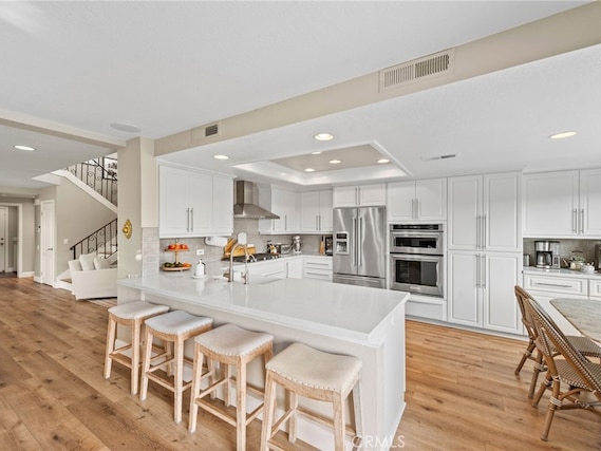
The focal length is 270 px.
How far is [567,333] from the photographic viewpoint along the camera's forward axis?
335 cm

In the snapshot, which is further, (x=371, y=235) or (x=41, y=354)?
(x=371, y=235)

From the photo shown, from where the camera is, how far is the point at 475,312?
370 cm

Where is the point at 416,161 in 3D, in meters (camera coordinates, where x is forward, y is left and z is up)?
(3.01, -1.29, 0.71)

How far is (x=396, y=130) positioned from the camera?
2.08m

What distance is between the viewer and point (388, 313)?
1714 mm

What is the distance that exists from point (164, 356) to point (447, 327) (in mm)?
3623

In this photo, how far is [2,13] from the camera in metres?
1.26

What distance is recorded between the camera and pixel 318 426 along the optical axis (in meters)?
1.76

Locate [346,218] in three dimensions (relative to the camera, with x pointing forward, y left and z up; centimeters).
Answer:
(475, -81, 13)

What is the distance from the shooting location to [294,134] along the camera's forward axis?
86.0 inches

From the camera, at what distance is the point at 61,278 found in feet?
21.2

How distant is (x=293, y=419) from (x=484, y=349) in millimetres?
2620

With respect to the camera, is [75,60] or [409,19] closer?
[409,19]

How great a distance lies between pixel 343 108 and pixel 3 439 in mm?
3136

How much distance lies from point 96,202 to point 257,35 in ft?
25.0

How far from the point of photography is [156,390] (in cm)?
237

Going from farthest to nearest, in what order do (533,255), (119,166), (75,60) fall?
(533,255)
(119,166)
(75,60)

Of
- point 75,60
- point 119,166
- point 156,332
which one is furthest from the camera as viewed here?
point 119,166

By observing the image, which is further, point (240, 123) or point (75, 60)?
point (240, 123)

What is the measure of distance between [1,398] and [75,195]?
5.76m

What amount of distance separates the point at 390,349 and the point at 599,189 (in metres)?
3.58

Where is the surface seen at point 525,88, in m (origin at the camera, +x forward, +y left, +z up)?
(1.45, -1.21, 0.74)
